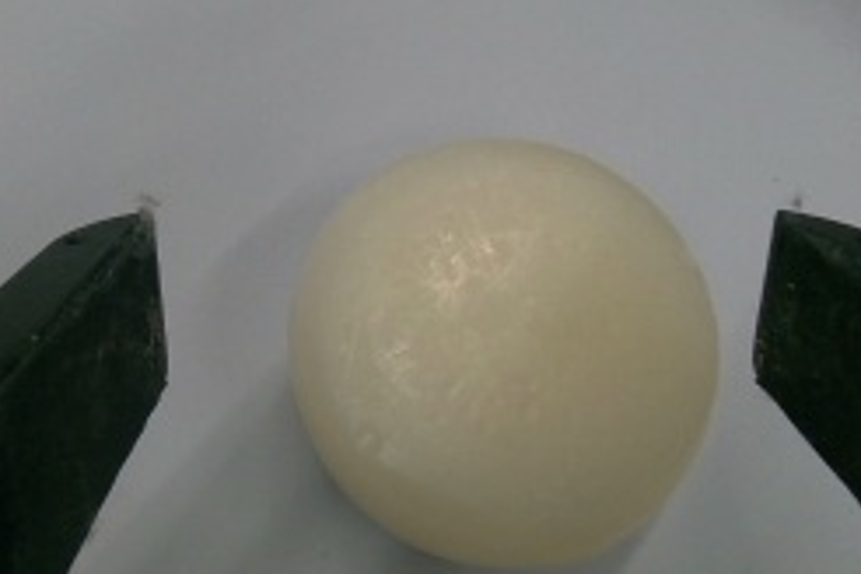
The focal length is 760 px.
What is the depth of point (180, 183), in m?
0.157
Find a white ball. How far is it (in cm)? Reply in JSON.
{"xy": [502, 323], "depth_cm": 10.7}
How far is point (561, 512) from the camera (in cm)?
10.2
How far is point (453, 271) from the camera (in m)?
0.111
